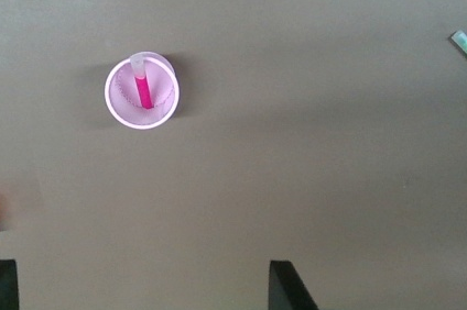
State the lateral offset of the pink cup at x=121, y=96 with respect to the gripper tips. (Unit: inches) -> left by 2.3 inches
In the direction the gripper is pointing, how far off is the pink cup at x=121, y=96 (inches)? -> 17.0 inches
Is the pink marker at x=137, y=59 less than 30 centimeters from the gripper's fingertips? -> no
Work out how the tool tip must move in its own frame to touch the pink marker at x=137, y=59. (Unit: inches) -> left by 1.2 inches; up by 4.3 inches; forward by 13.7 inches
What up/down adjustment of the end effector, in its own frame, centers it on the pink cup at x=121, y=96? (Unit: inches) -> up by 2.6 inches
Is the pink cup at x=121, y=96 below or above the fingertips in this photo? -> above
